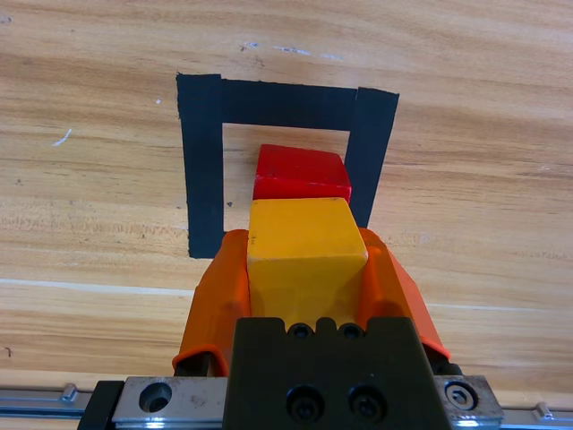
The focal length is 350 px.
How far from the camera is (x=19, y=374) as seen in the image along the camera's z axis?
26.8 cm

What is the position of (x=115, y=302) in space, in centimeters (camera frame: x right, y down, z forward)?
(-11.2, 5.3, 23.0)

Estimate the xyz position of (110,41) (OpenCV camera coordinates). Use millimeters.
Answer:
(-76, -78, 150)

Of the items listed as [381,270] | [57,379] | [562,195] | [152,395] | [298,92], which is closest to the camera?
[152,395]

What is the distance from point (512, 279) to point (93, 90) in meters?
0.261

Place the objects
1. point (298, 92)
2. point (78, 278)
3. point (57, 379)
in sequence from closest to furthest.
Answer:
point (298, 92)
point (78, 278)
point (57, 379)

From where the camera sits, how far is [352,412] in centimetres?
6.3

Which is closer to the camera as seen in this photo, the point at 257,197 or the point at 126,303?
the point at 257,197

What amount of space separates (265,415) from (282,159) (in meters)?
0.115

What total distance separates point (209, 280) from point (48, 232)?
0.144m

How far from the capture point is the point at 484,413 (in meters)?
0.074

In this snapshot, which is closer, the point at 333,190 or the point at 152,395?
the point at 152,395

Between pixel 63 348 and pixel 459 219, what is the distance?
0.928ft

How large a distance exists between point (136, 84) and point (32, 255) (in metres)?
0.129

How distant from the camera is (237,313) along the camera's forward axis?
0.102m

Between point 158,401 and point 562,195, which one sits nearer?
point 158,401

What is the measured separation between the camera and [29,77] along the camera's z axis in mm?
158

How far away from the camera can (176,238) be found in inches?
8.03

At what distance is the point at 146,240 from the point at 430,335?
165 millimetres

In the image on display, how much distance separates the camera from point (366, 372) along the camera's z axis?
7.0 cm

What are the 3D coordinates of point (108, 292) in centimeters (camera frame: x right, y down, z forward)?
(-11.5, 4.5, 22.5)

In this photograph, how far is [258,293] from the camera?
4.74 inches

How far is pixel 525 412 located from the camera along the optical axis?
0.297 m
